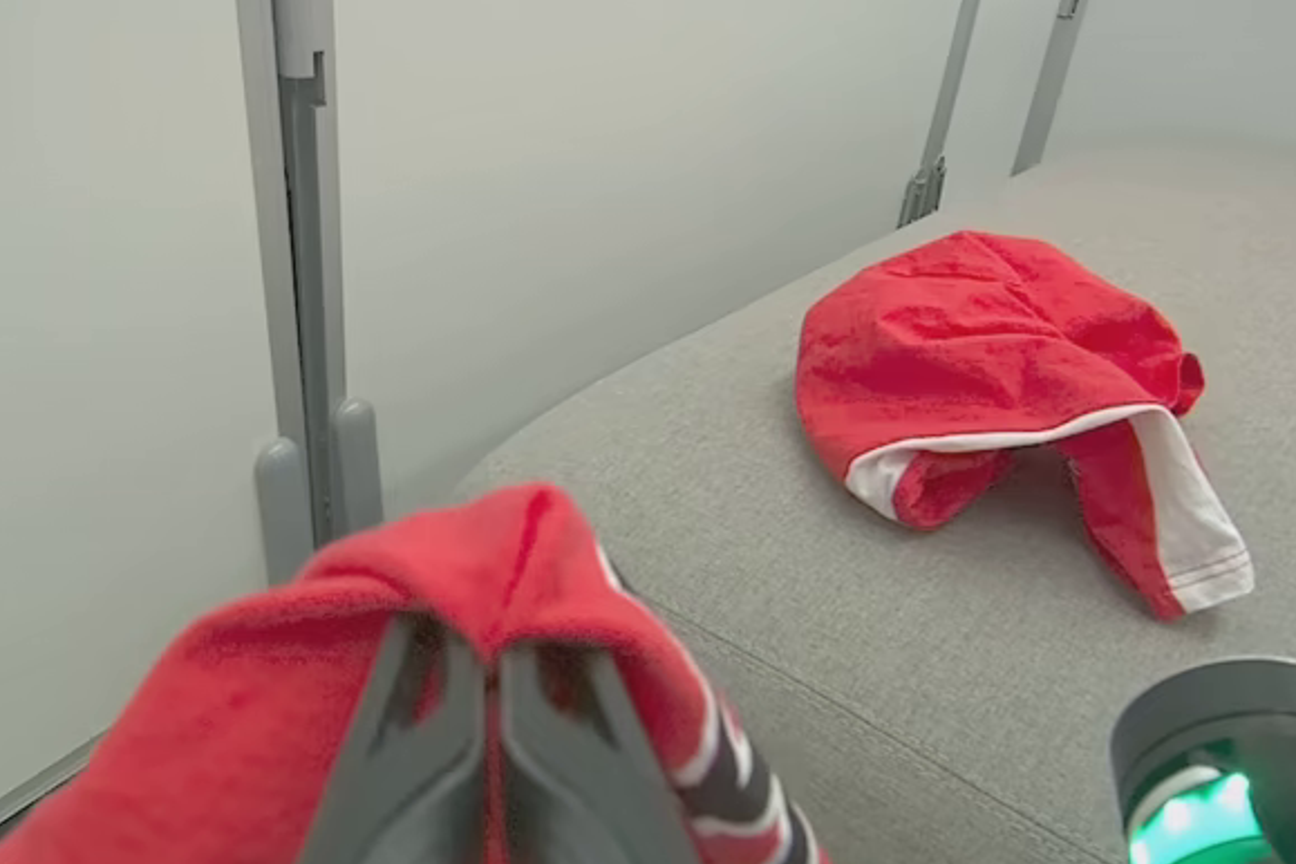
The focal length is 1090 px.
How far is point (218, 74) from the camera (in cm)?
64.6
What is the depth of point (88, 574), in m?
0.712
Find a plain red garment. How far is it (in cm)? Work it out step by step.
Location: (981, 352)
Endpoints: (807, 322), (1198, 464)
Size in pixels = √((1198 − 807)² + (464 − 322)²) = 416 px
Real size ≈ 20.1 cm
Distance from the camera = focal length × real size ÷ size in pixels = 1090 × 20.1 ÷ 416 = 52.7 cm
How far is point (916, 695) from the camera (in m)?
0.447
